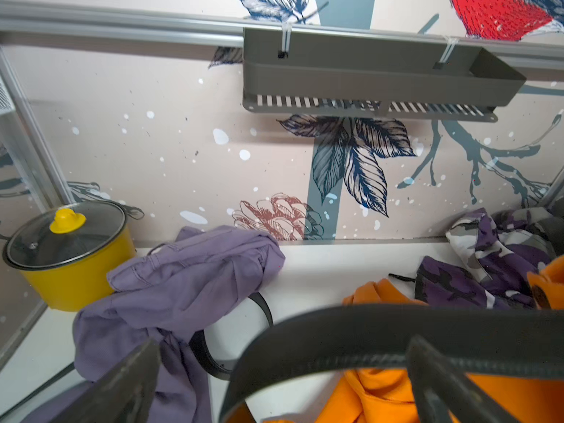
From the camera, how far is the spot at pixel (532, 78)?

50.1 cm.

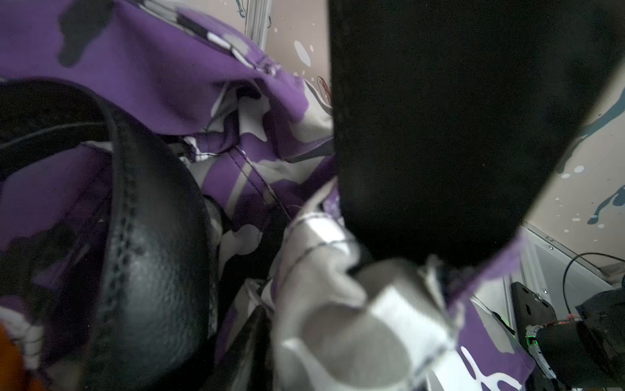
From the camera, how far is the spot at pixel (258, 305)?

9.6 cm.

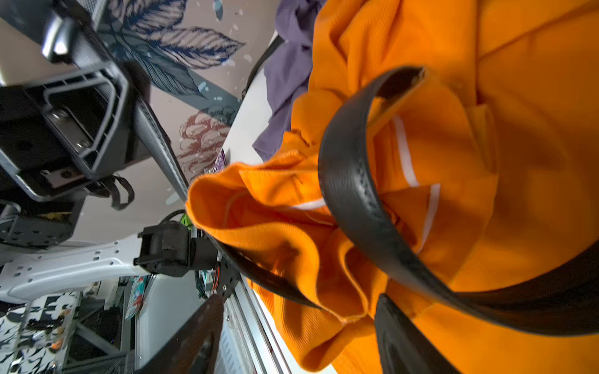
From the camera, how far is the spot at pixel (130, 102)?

13.4 cm.

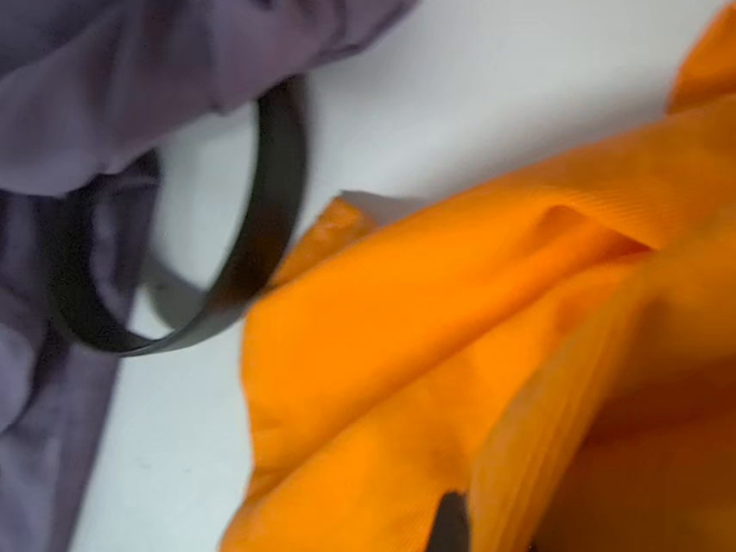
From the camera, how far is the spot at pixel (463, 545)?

8.3 cm.

